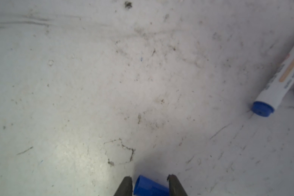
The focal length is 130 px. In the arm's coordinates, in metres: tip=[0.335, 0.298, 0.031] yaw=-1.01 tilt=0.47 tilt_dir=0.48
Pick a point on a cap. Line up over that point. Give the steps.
Cap: at (150, 191)
Where the gripper would land: (147, 178)
Offset right in the picture ~ 0.002 m
Offset up in the picture ~ -0.007 m
Picture right, in the arm's axes = (cos(yaw), sin(yaw)) = (cos(-1.01), sin(-1.01)) = (0.532, -0.847)
Picture up, in the arm's axes = (-sin(yaw), cos(yaw)) = (0.847, 0.532)
Move = offset right * picture right + offset up * picture up = 0.002 * (0.532, -0.847) + (-0.007) * (0.847, 0.532) = (-0.005, -0.005) m
New position = tip + move = (0.335, 0.298) + (-0.005, -0.005) = (0.330, 0.293) m
Length of the move = sqrt((-0.005)**2 + (-0.005)**2) = 0.007 m
Lined up before the move (within 0.02 m)? 0.007 < 0.02, so yes
